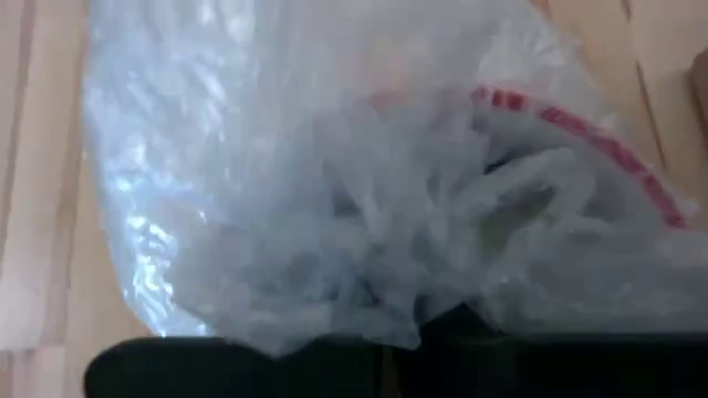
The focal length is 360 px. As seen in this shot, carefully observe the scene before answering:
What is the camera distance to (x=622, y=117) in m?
0.15

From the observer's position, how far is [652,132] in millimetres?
148

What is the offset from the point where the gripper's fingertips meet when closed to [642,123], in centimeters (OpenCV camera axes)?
(11.1, -5.1, 3.9)

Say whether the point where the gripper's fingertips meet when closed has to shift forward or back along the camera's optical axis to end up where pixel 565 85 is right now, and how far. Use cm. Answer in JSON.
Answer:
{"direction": "forward", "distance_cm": 4.3}

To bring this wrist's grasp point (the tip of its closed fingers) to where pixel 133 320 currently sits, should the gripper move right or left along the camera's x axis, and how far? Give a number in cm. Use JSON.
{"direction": "left", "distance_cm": 10.1}

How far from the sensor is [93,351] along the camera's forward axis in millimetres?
146

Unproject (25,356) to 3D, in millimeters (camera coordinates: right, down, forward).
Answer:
(-135, 65, 148)

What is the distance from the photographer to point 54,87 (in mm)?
177

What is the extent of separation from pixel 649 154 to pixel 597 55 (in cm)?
4.7

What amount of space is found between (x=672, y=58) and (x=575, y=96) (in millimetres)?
44

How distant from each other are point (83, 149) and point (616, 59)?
243 mm

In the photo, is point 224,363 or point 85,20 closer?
point 224,363

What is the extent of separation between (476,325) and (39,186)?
199 mm

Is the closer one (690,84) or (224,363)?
(224,363)

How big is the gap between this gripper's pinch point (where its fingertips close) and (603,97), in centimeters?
12.2

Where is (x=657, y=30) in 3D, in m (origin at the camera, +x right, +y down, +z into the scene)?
(0.131, -0.073, 0.153)

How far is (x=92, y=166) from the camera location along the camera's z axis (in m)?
0.16

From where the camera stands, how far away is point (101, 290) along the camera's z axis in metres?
0.15

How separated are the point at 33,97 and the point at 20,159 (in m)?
0.03

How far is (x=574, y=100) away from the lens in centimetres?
15.0

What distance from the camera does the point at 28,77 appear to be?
179 millimetres

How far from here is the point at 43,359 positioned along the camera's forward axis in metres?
0.15

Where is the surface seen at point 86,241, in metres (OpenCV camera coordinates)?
(-0.117, 0.018, 0.158)

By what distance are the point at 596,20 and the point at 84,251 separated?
0.25 m
